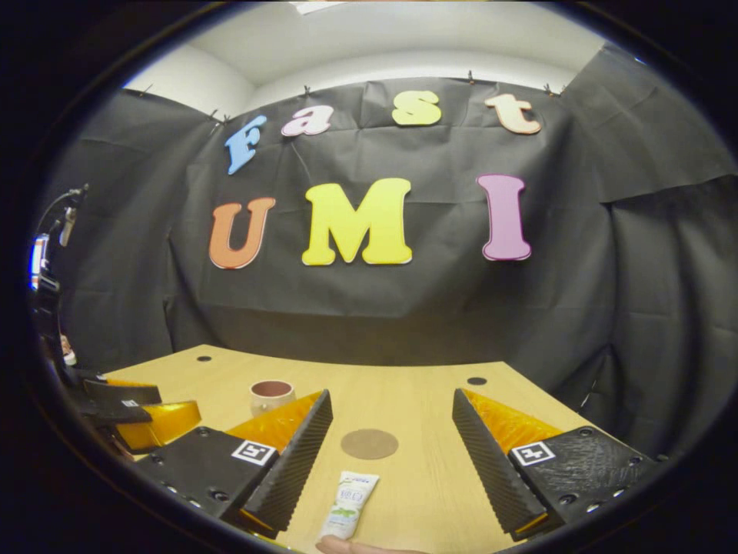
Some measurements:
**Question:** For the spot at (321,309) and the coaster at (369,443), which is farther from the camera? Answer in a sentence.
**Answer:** The spot at (321,309) is further away.

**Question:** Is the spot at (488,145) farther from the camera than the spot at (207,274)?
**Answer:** Nope

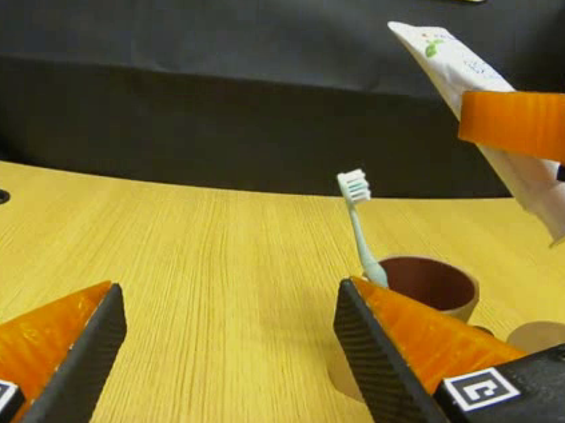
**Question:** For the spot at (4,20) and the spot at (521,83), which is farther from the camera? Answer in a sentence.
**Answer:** The spot at (521,83) is further away.

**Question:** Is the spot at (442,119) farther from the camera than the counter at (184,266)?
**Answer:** Yep

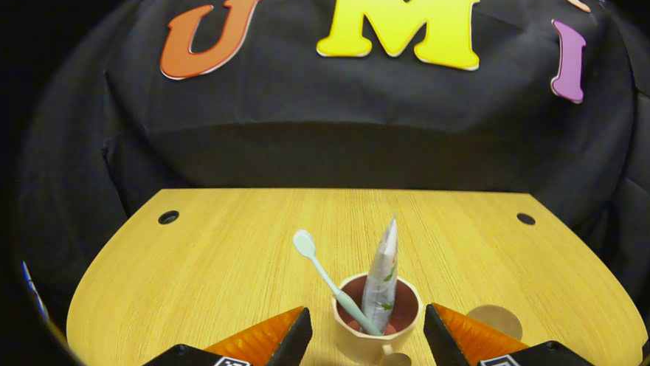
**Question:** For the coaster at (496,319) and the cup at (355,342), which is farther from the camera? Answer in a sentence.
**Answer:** The coaster is further away.

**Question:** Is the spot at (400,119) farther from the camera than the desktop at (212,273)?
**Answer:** Yep

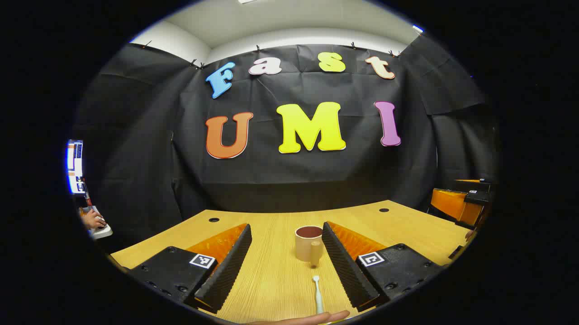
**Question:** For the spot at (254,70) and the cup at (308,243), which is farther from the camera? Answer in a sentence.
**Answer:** The spot at (254,70) is further away.

